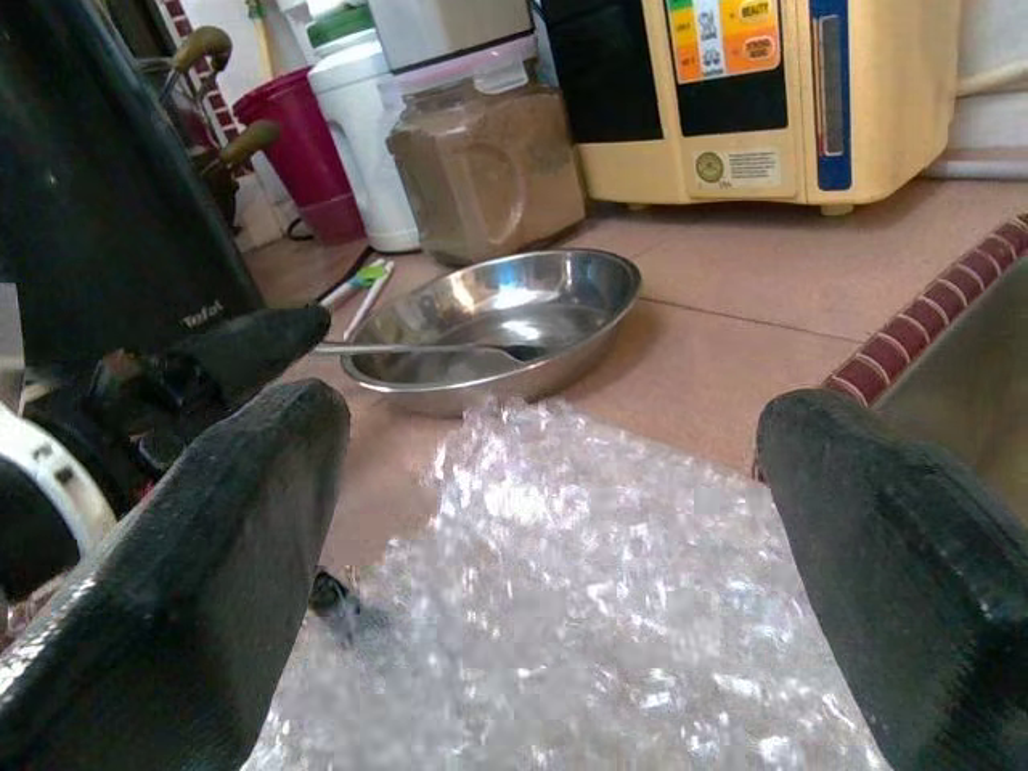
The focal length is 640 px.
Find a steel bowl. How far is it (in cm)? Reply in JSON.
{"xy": [562, 301], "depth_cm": 37.0}
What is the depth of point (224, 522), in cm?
6.1
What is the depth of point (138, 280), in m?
0.374
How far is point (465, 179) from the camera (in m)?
0.441
